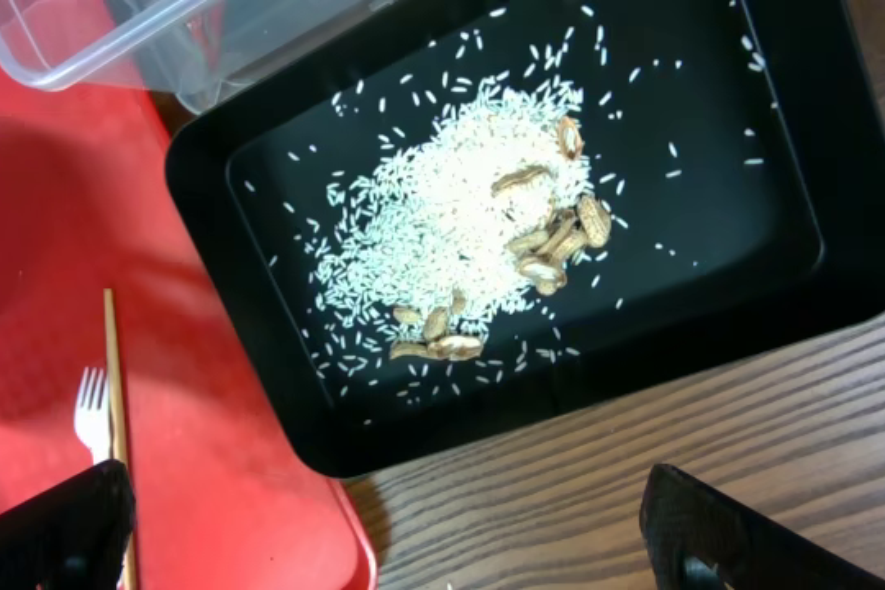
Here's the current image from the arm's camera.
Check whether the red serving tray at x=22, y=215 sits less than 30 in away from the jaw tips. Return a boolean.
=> True
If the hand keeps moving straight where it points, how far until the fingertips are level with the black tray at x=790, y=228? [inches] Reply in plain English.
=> Close to 6.0 in.
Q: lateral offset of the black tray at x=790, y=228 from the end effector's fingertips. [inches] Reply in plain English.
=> Probably 7.0 in to the right.
